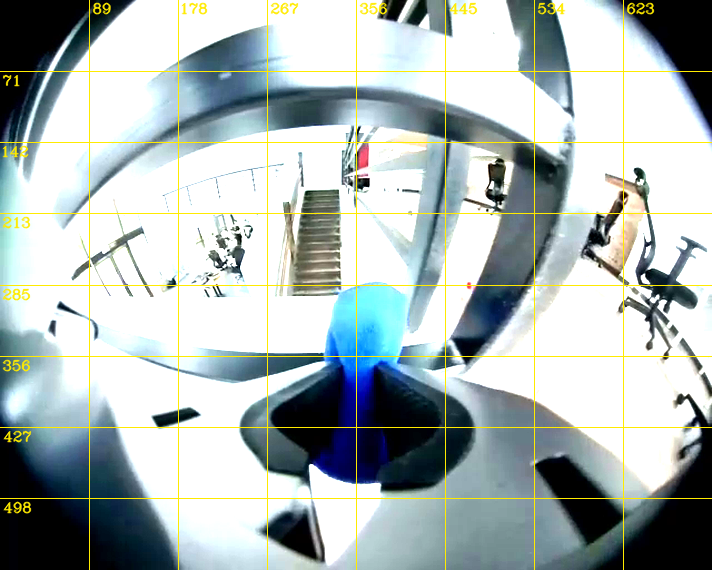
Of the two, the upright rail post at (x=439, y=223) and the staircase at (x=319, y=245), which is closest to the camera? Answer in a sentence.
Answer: The nearer one is the upright rail post.
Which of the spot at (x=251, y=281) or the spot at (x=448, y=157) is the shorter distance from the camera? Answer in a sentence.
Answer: The spot at (x=448, y=157) is nearer.
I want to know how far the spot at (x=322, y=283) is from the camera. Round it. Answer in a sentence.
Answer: It's roughly 4.0 meters from the lens.
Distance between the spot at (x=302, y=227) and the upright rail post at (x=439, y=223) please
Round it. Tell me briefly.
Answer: Around 4.8 meters.
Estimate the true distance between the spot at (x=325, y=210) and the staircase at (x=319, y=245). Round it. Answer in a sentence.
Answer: The distance is about 1.3 meters.
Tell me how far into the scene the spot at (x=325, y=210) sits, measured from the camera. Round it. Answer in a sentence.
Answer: That's 4.8 meters.
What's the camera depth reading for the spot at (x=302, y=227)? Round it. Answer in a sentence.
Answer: The depth is 4.5 meters.
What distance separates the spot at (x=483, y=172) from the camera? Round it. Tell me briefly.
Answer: Approximately 3.6 meters.
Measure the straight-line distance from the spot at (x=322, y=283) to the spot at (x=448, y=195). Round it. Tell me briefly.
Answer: Estimated: 3.9 meters.
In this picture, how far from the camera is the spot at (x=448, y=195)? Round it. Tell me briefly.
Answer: Estimated at 0.2 meters.
